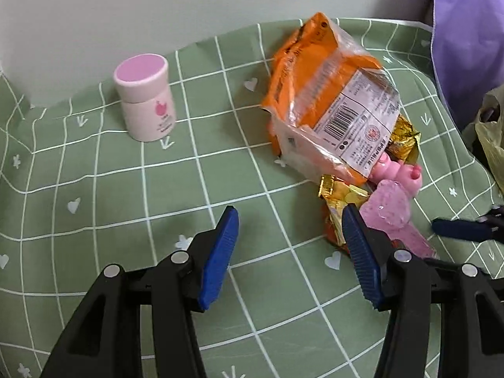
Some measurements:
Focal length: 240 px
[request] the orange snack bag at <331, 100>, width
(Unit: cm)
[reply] 12.4 cm
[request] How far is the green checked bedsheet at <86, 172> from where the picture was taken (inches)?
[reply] 6.2 in
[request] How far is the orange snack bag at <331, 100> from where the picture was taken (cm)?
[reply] 21.2 cm
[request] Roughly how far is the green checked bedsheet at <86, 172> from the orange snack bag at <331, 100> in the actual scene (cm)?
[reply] 23.2 cm
